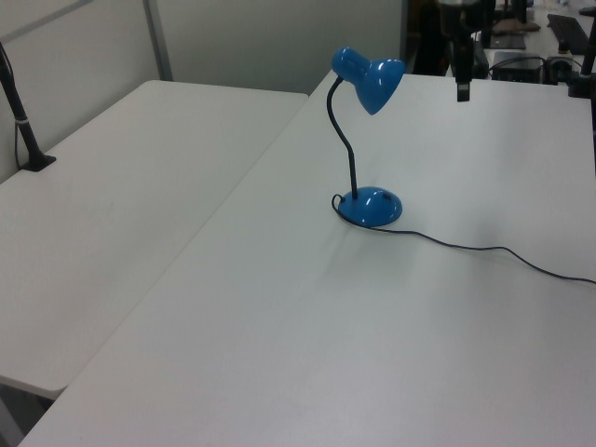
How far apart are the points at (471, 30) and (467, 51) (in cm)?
4.2
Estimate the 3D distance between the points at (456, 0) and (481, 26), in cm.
7.1
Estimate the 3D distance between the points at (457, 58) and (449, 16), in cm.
7.1
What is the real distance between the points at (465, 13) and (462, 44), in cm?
5.1
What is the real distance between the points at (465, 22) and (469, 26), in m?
0.010
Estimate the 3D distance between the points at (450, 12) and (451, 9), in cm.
0.5
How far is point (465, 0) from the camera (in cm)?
92.0
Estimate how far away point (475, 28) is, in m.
0.954
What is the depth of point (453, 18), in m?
0.948
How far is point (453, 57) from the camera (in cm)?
99.1
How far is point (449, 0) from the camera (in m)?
0.929
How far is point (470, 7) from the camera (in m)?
0.934
